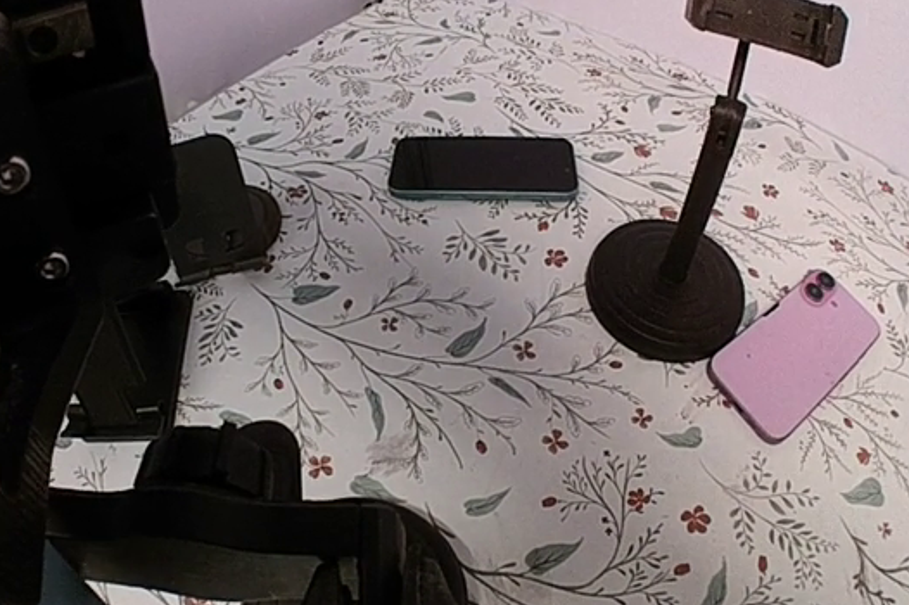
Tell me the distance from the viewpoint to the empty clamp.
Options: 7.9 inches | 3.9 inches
7.9 inches
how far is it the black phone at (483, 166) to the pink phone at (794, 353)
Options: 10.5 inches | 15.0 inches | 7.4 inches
10.5 inches
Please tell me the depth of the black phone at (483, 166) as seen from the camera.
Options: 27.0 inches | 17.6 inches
17.6 inches
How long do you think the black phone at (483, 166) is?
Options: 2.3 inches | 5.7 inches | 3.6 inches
5.7 inches
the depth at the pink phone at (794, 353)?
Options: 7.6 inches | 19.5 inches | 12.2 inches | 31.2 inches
12.2 inches
